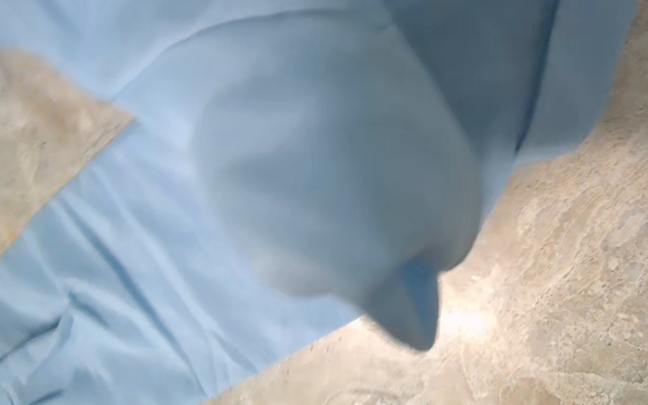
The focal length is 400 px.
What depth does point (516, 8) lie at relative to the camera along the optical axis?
195mm

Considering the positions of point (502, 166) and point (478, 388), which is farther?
point (478, 388)

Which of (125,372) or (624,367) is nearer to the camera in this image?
(624,367)

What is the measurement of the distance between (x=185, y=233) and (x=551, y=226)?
0.709 ft

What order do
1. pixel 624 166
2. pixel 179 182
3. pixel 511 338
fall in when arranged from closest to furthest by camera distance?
1. pixel 624 166
2. pixel 511 338
3. pixel 179 182

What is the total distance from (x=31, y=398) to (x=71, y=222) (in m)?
0.126

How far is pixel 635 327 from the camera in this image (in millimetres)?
198

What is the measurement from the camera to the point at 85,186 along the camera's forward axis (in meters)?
0.282

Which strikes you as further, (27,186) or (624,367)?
(27,186)

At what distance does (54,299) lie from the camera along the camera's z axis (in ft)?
0.997

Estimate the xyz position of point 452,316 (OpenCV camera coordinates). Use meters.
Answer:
(0.077, 0.064, 0.229)

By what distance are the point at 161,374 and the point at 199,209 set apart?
4.43 inches

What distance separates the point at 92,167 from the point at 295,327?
148 mm

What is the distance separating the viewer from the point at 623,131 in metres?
0.187

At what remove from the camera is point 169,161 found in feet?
0.862

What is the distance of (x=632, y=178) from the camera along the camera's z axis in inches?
7.42

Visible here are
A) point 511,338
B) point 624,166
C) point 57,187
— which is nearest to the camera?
point 624,166

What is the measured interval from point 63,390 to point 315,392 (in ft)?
0.575

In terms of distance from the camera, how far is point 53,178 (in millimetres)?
287

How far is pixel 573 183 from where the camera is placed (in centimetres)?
19.8

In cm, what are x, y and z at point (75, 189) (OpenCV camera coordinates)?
(-14.2, -0.5, 28.4)

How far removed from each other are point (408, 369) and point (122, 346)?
18.9cm

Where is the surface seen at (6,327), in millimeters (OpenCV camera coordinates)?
(-203, 80, 319)
